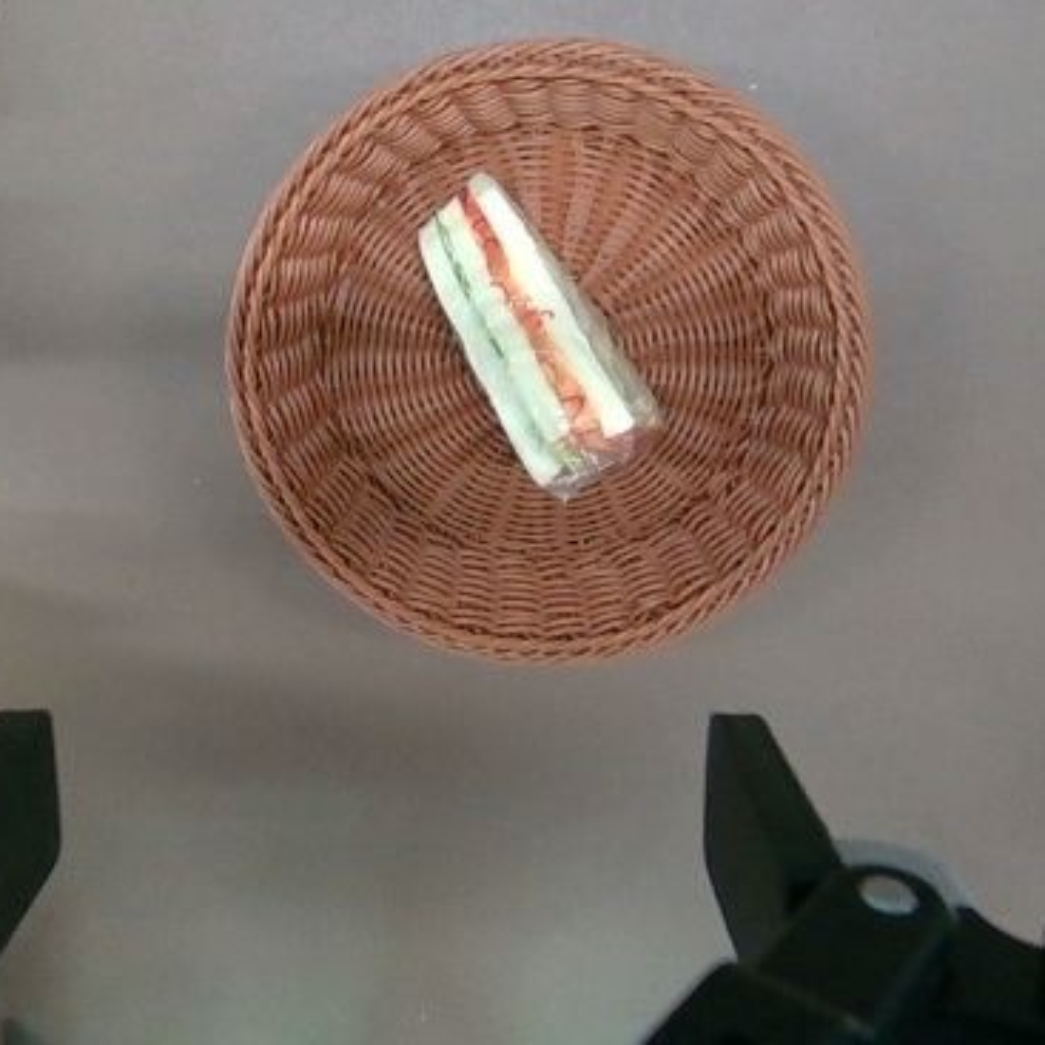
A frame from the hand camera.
> Pulling the basket at pixel (x=326, y=445) to centre it in the picture: is the leading edge its right or left side?
[a] left [b] right
b
> Viewed in portrait after a clockwise quarter-turn, does the basket at pixel (x=326, y=445) lie toward the bottom or top?
[a] top [b] bottom
a
